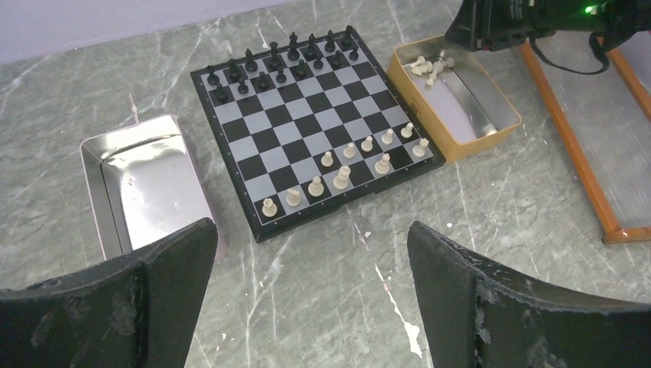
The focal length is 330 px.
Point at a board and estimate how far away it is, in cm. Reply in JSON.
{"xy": [276, 126], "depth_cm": 46.6}
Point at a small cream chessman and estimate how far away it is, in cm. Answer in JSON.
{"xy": [340, 182], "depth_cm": 42.9}
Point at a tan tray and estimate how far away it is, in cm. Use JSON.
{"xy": [468, 116], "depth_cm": 52.0}
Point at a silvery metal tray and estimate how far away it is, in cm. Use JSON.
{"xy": [145, 191], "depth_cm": 42.7}
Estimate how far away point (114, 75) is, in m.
0.502
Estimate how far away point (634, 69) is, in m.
0.578
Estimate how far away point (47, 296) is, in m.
0.062
